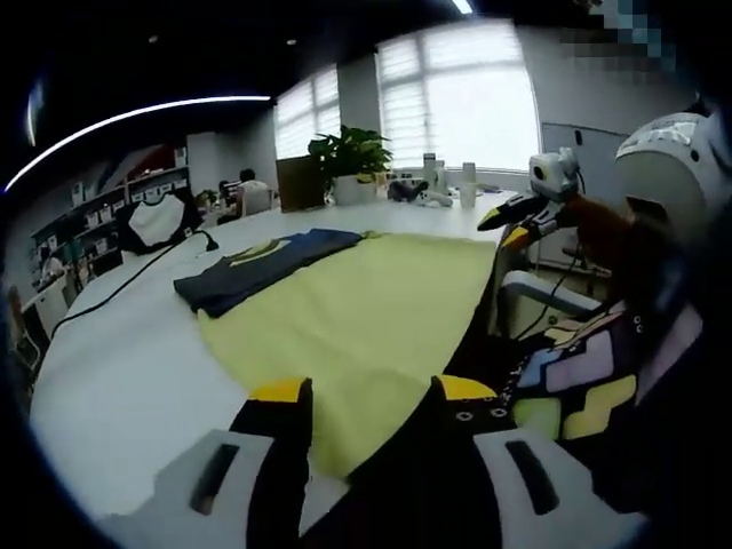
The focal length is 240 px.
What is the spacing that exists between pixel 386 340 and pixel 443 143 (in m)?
2.523

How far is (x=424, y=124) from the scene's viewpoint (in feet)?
7.172

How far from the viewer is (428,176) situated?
1.105 meters

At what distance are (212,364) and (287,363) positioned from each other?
0.070 meters

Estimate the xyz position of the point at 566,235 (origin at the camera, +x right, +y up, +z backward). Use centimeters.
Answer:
(171.7, 32.6, -162.0)

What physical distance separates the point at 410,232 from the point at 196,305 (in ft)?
1.274

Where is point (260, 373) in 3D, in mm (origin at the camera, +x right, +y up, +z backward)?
(-82, -74, -149)

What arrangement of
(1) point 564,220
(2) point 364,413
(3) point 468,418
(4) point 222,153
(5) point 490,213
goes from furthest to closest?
(4) point 222,153
(5) point 490,213
(1) point 564,220
(2) point 364,413
(3) point 468,418

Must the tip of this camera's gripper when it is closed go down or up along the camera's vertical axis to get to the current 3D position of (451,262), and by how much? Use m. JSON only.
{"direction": "up", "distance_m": 0.063}

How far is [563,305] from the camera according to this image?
33.0cm

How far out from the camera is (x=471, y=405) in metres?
0.077

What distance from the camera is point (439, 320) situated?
0.648 ft

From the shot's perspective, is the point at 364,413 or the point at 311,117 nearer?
the point at 364,413

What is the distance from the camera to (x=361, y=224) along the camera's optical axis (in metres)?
0.584

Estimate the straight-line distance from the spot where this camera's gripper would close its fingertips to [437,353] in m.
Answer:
0.060

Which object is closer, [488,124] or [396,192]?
[396,192]

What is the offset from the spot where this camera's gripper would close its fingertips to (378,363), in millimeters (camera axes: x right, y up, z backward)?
(5, -12, -33)

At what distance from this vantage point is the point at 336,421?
11.3 centimetres

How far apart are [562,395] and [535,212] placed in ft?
0.990

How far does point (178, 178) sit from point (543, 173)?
5.355 metres

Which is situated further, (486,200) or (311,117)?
(311,117)

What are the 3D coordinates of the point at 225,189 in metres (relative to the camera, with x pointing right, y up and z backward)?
(-2.131, 1.183, -2.835)

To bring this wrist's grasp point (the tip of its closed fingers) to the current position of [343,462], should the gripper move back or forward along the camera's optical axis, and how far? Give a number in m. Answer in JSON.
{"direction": "back", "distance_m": 0.036}

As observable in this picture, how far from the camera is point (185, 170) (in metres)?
3.377

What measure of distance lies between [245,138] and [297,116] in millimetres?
2024

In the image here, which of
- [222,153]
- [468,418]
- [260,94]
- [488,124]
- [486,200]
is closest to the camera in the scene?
[468,418]

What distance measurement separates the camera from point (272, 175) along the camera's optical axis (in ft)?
13.314
